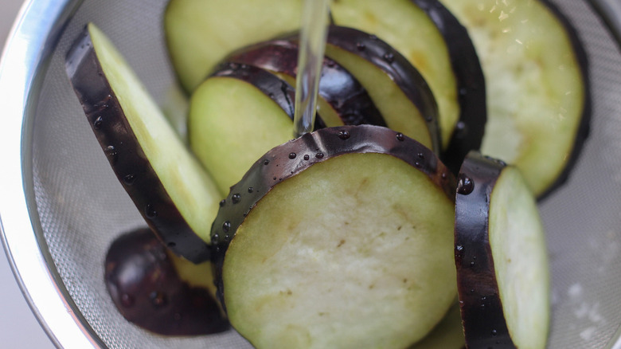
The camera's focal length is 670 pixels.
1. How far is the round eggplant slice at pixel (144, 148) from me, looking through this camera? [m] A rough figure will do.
0.18
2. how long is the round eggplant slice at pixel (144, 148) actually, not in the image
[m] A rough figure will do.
0.07
